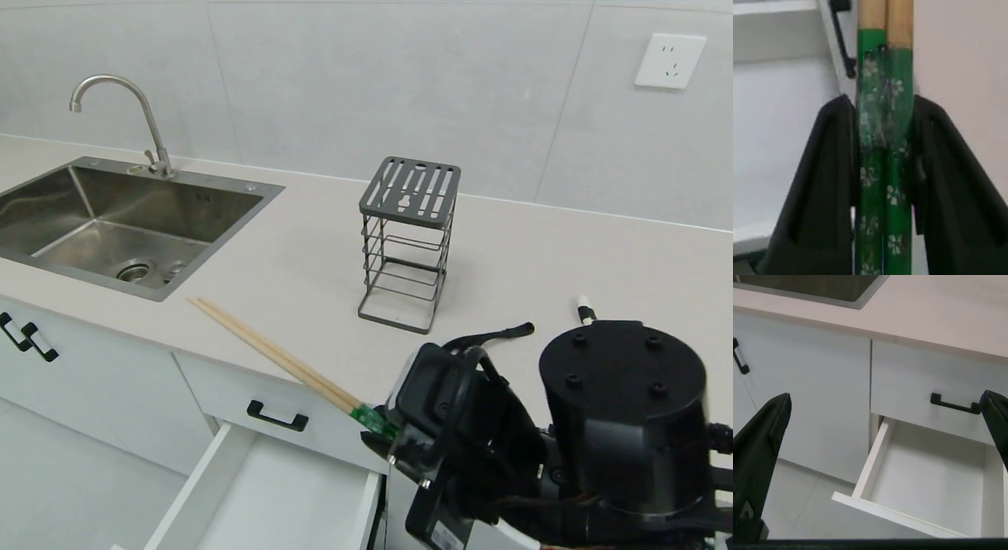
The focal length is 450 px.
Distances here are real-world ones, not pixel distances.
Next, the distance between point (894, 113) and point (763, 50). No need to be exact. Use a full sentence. In the real scene, point (894, 113) and point (763, 50) are separated by 65 cm, point to point.
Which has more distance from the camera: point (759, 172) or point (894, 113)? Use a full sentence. In terms of distance to the camera, between point (894, 113) and point (759, 172) the larger belongs to point (759, 172).
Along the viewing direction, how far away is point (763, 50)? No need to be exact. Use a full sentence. Relative to the camera, point (763, 50) sits at a depth of 71 cm.
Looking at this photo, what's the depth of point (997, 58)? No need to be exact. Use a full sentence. The estimated depth of point (997, 58) from the camera is 34 cm.
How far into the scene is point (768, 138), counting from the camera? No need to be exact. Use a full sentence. The camera is separated from point (768, 138) by 70 cm.
